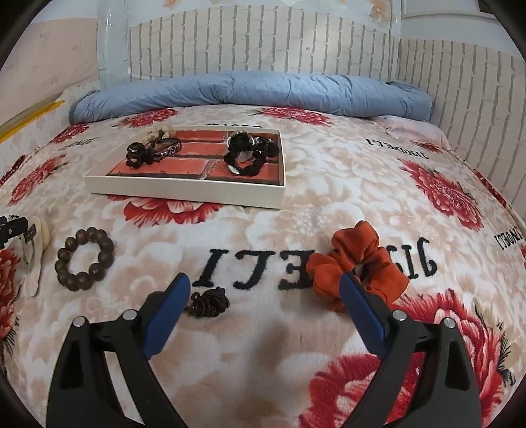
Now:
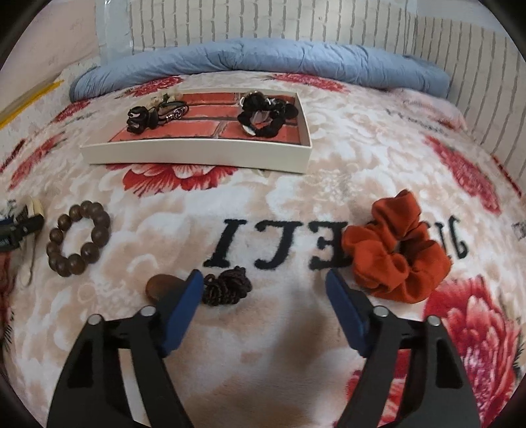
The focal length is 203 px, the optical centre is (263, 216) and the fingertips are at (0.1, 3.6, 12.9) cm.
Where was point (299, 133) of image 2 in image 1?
[279, 171]
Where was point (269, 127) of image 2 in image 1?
[251, 166]
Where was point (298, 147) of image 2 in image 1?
[273, 186]
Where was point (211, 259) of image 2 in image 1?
[199, 281]
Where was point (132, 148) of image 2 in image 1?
[131, 183]
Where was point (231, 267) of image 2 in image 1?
[214, 287]
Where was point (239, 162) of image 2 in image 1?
[224, 200]
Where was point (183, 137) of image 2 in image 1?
[177, 175]
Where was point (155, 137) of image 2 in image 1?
[151, 173]
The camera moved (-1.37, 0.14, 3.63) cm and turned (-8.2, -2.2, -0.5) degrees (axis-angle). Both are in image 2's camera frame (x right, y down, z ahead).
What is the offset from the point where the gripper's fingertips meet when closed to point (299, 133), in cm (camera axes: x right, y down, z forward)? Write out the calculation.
Same point in image 1: (279, 171)
Lens distortion: too large to triangulate
Estimated depth ≈ 27.8 cm
Right of the camera ≈ 5.3 cm
Down from the camera ≈ -12.1 cm
From the fingertips = (right, down, depth) - fingertips = (5.3, -12.1, 27.8) - (0.1, 3.6, 12.9) = (5.2, -15.7, 14.9) cm
Would closing now pinch that exact spot? no
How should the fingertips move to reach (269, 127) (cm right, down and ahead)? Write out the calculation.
Same point in image 1: (251, 166)
Lens distortion: small
With the camera's turn undone = (251, 166) rotated by (8.2, 2.2, 0.5) degrees = (259, 134)
Parallax in x = 259 - 269 = -10 px
Pixels from centre = 259 - 263 = -4 px
Depth = (focal length × move right - pixels from centre × move ahead) / parallax = (203 × (-1.37) - (-4) × 3.63) / (-10) = (-278.11 - (-14.52)) / (-10) = -263.59 / (-10) = 26.4 cm
Right of the camera ≈ 0.8 cm
Down from the camera ≈ -12.3 cm
From the fingertips = (right, down, depth) - fingertips = (0.8, -12.3, 26.4) - (0.1, 3.6, 12.9) = (0.7, -15.9, 13.5) cm
Would closing now pinch that exact spot? no
